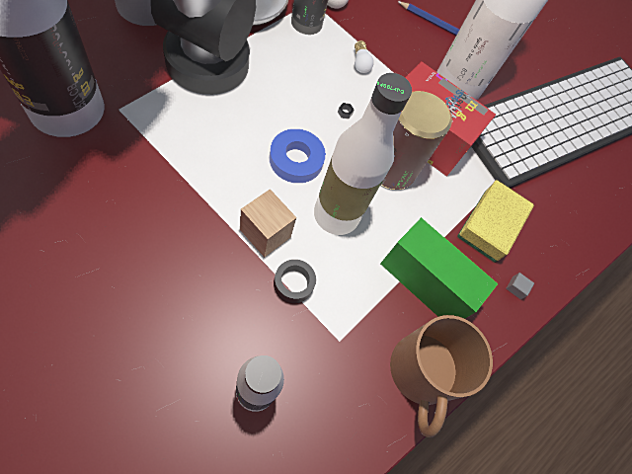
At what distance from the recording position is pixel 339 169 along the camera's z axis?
0.474m

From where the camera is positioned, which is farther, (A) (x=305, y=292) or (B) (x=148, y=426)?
(A) (x=305, y=292)

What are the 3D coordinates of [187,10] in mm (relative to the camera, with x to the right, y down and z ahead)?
(-146, -256, 535)

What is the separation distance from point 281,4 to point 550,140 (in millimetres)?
444

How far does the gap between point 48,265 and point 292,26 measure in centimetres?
47.9

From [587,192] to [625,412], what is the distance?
97.9 centimetres

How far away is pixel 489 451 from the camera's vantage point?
122.3 cm

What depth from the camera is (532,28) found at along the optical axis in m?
0.812

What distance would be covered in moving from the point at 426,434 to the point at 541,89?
1.814ft

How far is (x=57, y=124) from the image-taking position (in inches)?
21.96

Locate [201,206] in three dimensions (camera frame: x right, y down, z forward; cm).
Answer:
(-13.8, -3.6, 57.2)

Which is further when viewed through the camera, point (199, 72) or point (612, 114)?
point (612, 114)

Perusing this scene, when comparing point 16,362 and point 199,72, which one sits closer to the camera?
point 16,362

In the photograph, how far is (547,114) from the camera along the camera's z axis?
70.9cm

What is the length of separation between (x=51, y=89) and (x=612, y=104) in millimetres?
785

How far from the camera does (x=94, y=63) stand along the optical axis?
631 mm

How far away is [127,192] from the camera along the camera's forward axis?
1.849 feet

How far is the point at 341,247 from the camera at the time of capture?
580 mm

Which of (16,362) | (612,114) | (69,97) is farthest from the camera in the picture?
(612,114)

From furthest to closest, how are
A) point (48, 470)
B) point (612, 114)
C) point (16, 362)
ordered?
1. point (612, 114)
2. point (16, 362)
3. point (48, 470)

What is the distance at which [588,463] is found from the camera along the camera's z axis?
125.3 cm

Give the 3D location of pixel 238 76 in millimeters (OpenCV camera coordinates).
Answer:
(-104, -215, 634)

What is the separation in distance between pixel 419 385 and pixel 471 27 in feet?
1.492
